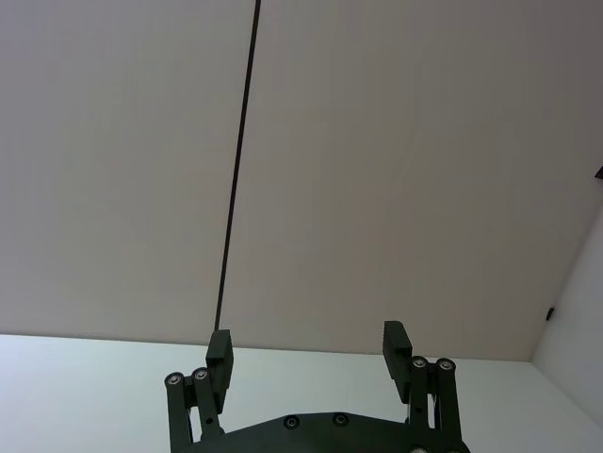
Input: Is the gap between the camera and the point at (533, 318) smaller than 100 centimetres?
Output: Yes.
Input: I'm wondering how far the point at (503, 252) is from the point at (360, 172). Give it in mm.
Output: 194 millimetres.
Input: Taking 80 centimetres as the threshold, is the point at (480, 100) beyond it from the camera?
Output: No.
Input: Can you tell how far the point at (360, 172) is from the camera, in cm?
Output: 35.8 centimetres.
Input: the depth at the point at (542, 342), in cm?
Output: 46.3 centimetres.
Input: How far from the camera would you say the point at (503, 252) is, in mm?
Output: 410 millimetres.
